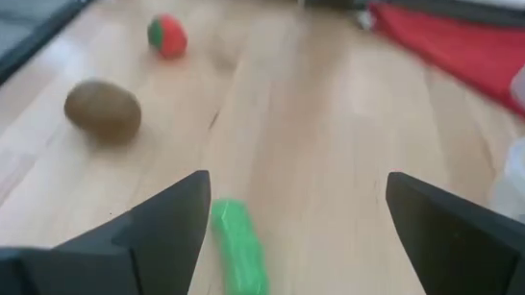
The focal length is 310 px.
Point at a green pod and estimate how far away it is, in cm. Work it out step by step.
Position in the image: (247, 283)
Endpoints: (222, 260), (261, 251)
Size in the image = √((261 − 222)² + (260 − 251)²) = 40 px
Real size ≈ 2.8 cm
Distance from the camera = focal length × real size ÷ size in the image = 310 × 2.8 ÷ 40 = 21.7 cm
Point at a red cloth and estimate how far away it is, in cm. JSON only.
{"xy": [482, 53], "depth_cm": 43.7}
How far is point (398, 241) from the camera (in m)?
0.259
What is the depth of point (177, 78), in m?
0.361
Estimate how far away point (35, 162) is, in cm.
27.3
